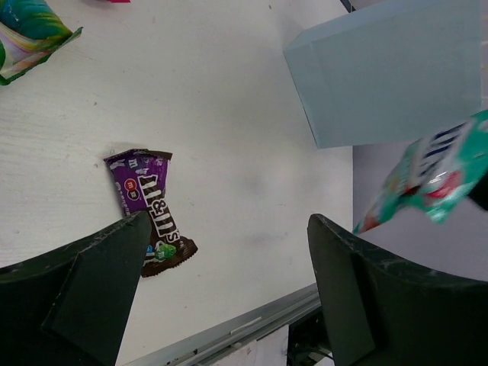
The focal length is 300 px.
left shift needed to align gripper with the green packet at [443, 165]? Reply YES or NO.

NO

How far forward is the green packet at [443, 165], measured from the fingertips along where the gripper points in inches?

3.8

